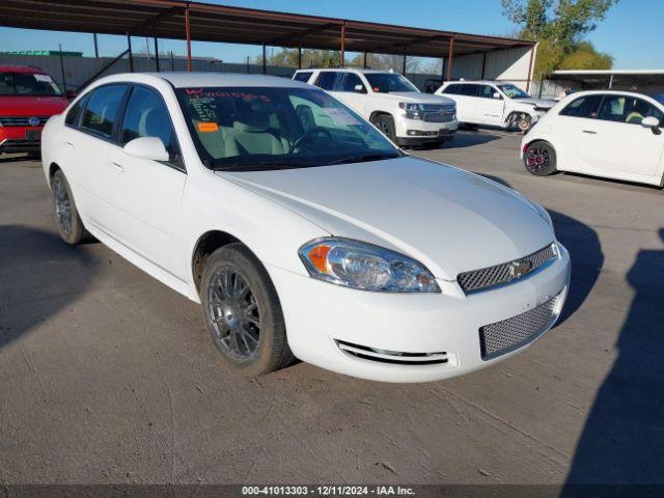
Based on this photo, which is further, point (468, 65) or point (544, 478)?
point (468, 65)

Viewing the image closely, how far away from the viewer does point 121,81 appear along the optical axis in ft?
13.3

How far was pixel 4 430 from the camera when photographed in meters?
2.43

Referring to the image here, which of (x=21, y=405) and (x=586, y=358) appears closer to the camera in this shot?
(x=21, y=405)

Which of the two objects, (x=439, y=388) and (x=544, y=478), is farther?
(x=439, y=388)

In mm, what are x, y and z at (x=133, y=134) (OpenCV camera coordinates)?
(-1428, -824, 3693)

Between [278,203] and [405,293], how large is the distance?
799mm

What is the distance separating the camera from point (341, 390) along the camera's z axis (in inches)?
111

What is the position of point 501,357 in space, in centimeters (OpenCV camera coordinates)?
(84, 54, 254)

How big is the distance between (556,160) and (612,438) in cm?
765

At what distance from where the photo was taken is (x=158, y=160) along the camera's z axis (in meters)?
3.24

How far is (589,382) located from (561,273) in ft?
2.16

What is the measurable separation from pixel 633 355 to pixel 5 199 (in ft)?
24.3

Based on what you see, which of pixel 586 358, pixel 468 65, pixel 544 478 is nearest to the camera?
pixel 544 478

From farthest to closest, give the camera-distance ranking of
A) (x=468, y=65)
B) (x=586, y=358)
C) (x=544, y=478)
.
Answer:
1. (x=468, y=65)
2. (x=586, y=358)
3. (x=544, y=478)

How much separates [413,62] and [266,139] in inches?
2484

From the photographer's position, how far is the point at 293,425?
2525 mm

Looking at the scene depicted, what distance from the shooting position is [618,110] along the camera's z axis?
8.47 metres

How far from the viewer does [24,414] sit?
101 inches

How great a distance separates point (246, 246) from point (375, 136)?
73.4 inches

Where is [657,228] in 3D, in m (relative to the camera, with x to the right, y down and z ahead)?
(3.89, -0.24, 6.15)

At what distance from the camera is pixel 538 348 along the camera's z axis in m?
3.30

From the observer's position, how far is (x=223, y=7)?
16109 mm
